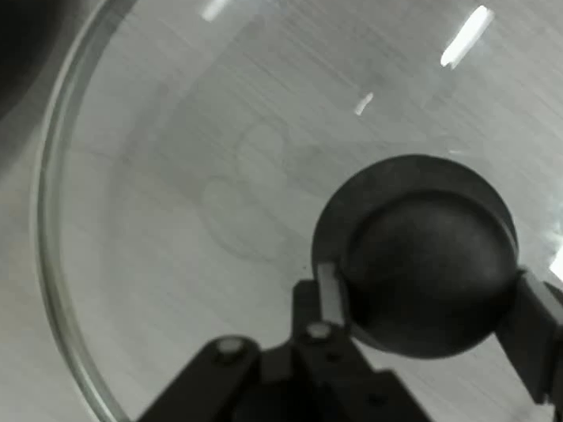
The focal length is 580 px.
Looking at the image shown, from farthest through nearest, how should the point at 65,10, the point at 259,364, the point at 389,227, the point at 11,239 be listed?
the point at 11,239, the point at 65,10, the point at 389,227, the point at 259,364

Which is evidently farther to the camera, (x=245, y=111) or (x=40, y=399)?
(x=40, y=399)

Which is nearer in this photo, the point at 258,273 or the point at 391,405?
the point at 391,405

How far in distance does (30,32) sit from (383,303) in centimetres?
21.3

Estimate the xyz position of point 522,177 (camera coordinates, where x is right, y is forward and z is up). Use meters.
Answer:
(0.121, 0.287, 0.017)

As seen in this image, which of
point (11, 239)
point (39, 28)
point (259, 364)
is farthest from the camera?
point (11, 239)

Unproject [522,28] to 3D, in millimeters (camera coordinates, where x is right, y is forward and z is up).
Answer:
(115, 275, 87)

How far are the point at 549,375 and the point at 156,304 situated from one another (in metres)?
0.236

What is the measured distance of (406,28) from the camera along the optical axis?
282 mm

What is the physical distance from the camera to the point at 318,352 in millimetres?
117

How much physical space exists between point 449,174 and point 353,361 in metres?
0.073

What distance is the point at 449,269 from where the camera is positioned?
0.147m

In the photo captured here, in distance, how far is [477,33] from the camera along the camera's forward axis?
0.912ft

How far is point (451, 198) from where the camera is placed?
151 mm

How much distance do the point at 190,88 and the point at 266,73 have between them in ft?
0.130

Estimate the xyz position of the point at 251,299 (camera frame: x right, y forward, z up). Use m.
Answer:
(-0.017, 0.318, -0.049)

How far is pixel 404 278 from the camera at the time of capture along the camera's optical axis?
0.487 feet

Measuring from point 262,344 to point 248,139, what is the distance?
0.372 feet

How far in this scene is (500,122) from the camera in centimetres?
28.4

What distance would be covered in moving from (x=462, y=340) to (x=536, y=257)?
0.544 feet

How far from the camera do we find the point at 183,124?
1.001ft

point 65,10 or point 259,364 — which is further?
point 65,10

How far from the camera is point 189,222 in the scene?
315 millimetres
